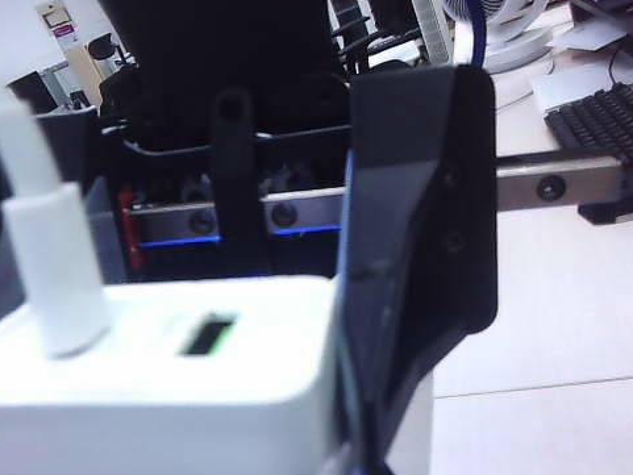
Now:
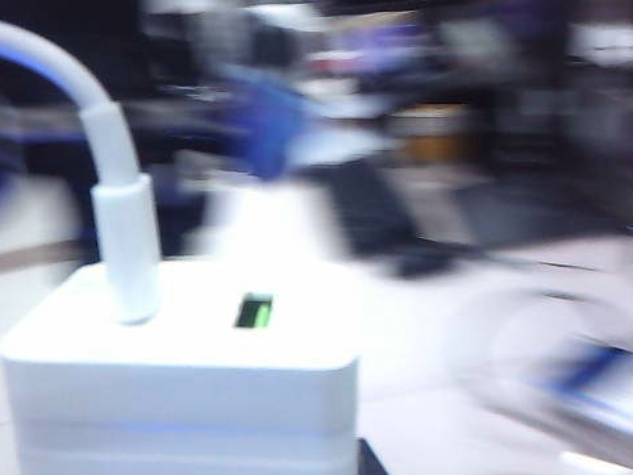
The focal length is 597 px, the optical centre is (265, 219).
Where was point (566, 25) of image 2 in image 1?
out of view
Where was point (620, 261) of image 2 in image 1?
out of view
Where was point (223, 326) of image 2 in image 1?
on the gripper
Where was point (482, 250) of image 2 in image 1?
out of view
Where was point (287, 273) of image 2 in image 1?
moved
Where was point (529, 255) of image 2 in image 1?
out of view
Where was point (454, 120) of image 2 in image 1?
out of view
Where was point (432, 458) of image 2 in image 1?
out of view
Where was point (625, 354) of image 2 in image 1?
out of view
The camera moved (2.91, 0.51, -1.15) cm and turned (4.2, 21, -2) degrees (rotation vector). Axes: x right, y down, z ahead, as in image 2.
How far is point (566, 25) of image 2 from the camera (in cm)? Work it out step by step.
Same point in image 1: out of view, so can't triangulate
Estimated depth ≈ 84.8 cm
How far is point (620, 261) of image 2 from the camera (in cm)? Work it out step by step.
Same point in image 1: out of view, so can't triangulate
Estimated depth ≈ 74.6 cm
